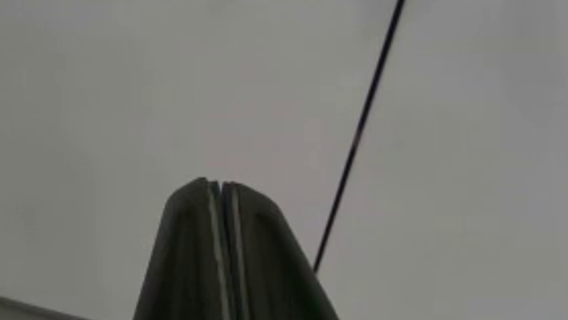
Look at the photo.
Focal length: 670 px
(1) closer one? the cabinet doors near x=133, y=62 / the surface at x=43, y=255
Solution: the cabinet doors near x=133, y=62
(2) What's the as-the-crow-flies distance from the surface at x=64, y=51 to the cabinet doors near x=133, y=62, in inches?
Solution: 1.9 inches
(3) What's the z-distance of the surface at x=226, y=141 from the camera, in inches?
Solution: 19.4 inches
